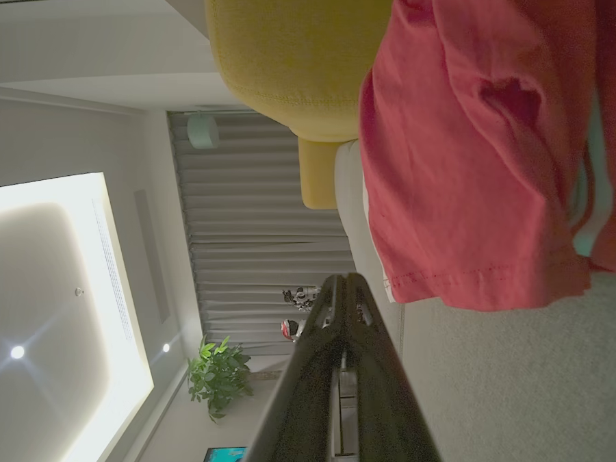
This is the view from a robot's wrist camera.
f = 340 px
Work out how far the grey cushion at x=587, y=395 is from the camera's viewpoint. Tell me briefly.
Answer: The grey cushion at x=587, y=395 sits about 13 cm away.
Work out how far the surface at x=9, y=135 is from the camera's viewpoint. Tell me briefly.
Answer: The surface at x=9, y=135 sits about 227 cm away.
Work out how far the surface at x=328, y=156 is from the camera's viewpoint. Tell me briefly.
Answer: The surface at x=328, y=156 sits about 296 cm away.
